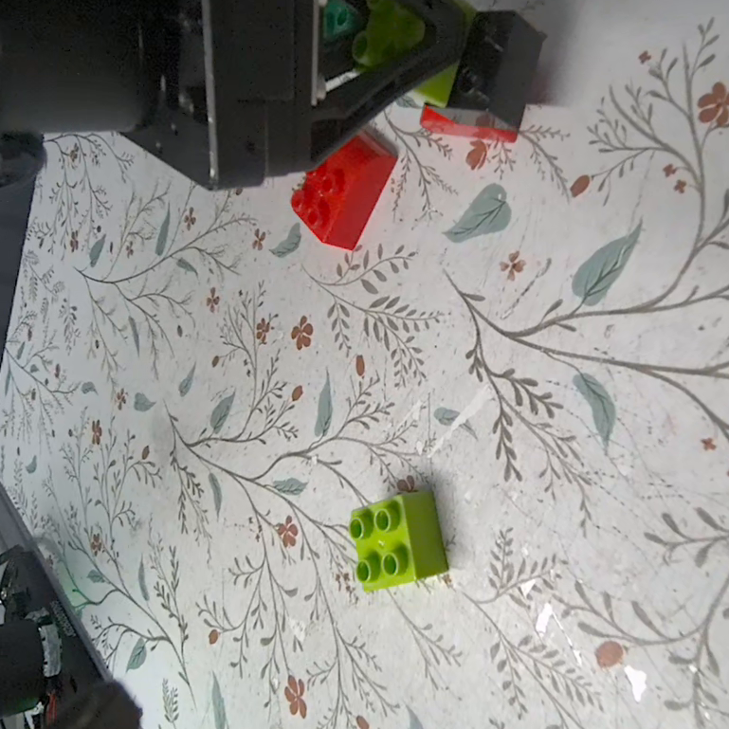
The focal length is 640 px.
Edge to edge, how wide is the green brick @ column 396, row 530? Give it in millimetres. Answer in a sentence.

The breadth of the green brick @ column 396, row 530 is about 36 mm.

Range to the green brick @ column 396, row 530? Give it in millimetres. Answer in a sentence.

The camera depth at the green brick @ column 396, row 530 is 255 mm.

